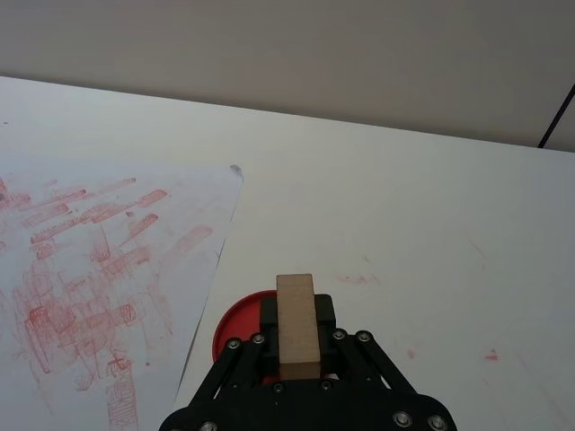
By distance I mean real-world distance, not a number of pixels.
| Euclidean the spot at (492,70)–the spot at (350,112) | 12.1 cm |
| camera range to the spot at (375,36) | 28.8 cm |
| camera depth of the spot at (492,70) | 28.1 cm |
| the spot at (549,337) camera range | 19.9 cm |
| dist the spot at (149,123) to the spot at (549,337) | 35.6 cm |
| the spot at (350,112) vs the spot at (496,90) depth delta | 5.2 cm |
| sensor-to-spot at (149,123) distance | 34.5 cm |
